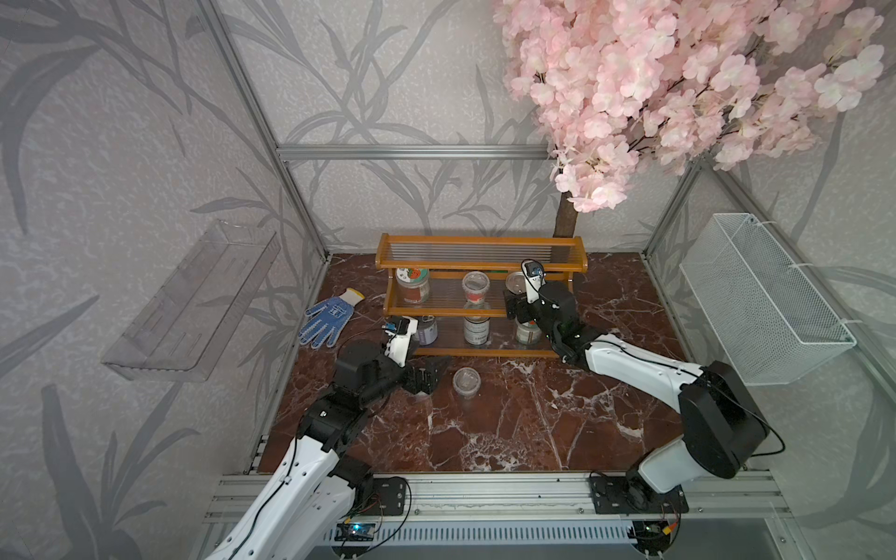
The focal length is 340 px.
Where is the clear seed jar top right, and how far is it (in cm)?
(467, 381), 86.5 cm
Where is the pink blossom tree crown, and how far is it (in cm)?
(600, 115), 51.6 cm
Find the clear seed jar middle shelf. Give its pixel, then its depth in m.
(475, 283), 0.868 m
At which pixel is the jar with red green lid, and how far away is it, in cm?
(414, 283), 84.3 cm
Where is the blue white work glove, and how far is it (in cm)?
(328, 318), 105.5 cm
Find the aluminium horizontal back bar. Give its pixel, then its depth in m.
(290, 152), 0.950 m
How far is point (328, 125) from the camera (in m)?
0.924
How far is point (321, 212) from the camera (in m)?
1.138
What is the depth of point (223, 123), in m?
0.788
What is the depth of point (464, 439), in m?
0.832
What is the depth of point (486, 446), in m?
0.822
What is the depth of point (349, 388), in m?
0.550
